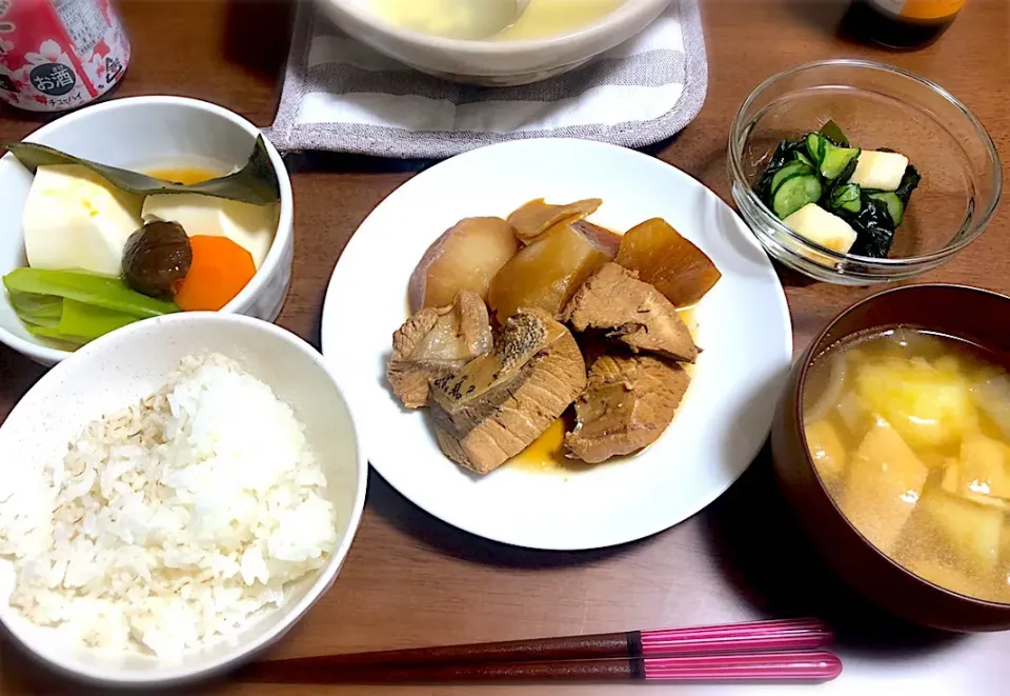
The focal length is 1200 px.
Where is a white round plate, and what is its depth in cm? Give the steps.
Pixel: (609, 486)
Edge pixels: (331, 284), (773, 404)
Apparent size = sqrt((773 - 331)^2 + (404 - 284)^2) = 458 px
Physical size: about 18.2 cm
Distance from the camera = focal length * physical size / apparent size = 1200 * 18.2 / 458 = 47.7 cm
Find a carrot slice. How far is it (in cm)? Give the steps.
Pixel: (214, 274)
Edge pixels: (184, 311), (238, 244)
Apparent size = sqrt((238 - 184)^2 + (311 - 244)^2) = 86 px
Physical size: about 3.4 cm
Distance from the camera = focal length * physical size / apparent size = 1200 * 3.4 / 86 = 47.4 cm
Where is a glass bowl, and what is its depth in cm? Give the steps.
Pixel: (870, 127)
Edge pixels: (733, 121), (996, 201)
Apparent size = sqrt((996 - 733)^2 + (201 - 121)^2) = 275 px
Physical size: about 12.2 cm
Distance from the camera = focal length * physical size / apparent size = 1200 * 12.2 / 275 = 53.2 cm
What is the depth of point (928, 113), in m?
0.540
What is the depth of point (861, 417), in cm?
43.7
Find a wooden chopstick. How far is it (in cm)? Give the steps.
Pixel: (581, 672)
Edge pixels: (240, 676), (837, 668)
Apparent size = sqrt((837 - 240)^2 + (676 - 668)^2) = 597 px
Physical size: about 21.3 cm
Distance from the camera = focal length * physical size / apparent size = 1200 * 21.3 / 597 = 42.8 cm
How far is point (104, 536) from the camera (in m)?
0.418
